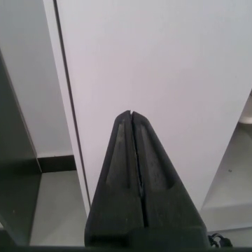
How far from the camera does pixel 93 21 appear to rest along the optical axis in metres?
0.232

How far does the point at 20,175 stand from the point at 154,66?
461 mm

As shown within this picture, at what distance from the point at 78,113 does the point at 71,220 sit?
1.416 feet

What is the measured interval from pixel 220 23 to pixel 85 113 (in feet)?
0.627

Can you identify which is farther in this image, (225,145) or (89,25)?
(225,145)

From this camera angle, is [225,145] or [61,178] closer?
[225,145]

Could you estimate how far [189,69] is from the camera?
281 millimetres

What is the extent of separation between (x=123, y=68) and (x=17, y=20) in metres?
0.329

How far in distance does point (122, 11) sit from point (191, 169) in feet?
0.945

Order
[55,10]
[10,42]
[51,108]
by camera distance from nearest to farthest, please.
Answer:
[55,10] < [10,42] < [51,108]

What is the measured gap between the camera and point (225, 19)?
0.812ft

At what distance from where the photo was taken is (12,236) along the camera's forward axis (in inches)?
19.23

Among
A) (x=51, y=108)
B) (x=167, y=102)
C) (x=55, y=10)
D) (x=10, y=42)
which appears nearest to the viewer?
(x=55, y=10)

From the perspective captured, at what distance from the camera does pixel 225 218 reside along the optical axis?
604mm

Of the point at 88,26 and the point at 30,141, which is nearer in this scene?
the point at 88,26

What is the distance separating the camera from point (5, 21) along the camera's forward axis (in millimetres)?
457

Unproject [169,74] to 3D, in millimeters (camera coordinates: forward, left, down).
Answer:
(282, -53, -63)

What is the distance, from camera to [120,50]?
255 millimetres

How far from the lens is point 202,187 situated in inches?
17.55

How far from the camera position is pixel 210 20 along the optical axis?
24.7cm

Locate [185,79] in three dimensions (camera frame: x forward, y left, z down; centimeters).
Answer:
(28.8, -7.4, -5.8)

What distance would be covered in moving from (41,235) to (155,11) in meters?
0.600

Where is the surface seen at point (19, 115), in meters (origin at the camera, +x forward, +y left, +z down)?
(0.583, 0.282, -0.029)
